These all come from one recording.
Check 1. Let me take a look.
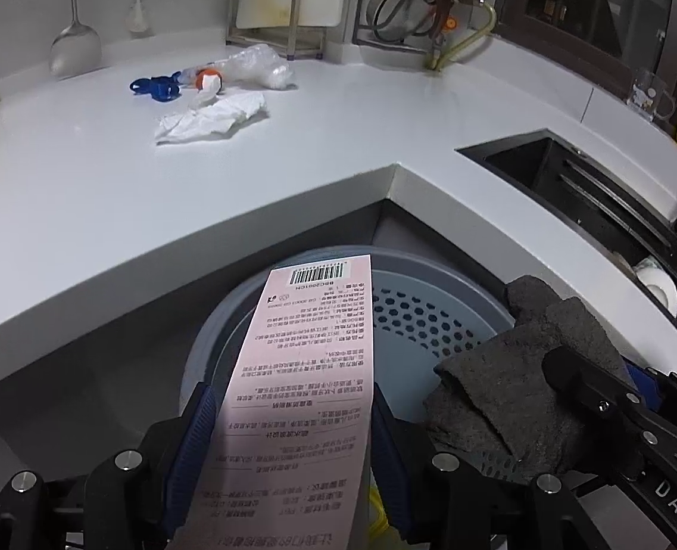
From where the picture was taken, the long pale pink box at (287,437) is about 4.4 in away.
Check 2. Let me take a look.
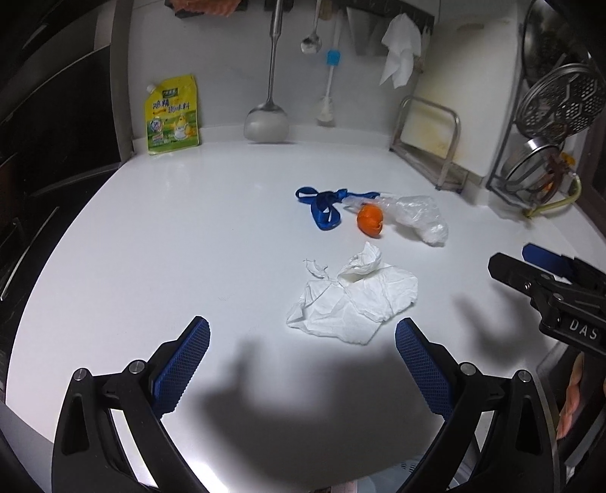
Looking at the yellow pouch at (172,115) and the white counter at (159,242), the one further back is the yellow pouch.
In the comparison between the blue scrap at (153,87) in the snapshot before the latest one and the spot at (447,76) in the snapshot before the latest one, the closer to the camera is the blue scrap at (153,87) in the snapshot before the latest one.
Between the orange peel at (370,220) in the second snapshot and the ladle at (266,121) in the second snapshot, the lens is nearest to the orange peel.
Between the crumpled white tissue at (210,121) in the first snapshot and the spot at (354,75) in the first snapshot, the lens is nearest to the crumpled white tissue at (210,121) in the first snapshot.
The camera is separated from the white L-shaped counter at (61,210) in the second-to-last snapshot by 7.2 in.
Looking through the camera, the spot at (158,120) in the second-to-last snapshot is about 11.7 in away.
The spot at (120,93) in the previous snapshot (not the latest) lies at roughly 14.2 in from the camera.
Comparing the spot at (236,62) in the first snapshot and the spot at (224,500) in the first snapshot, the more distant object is the spot at (236,62) in the first snapshot.
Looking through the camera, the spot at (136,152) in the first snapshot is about 9.6 in away.
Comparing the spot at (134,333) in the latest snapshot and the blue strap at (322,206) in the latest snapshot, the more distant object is the blue strap at (322,206) in the latest snapshot.
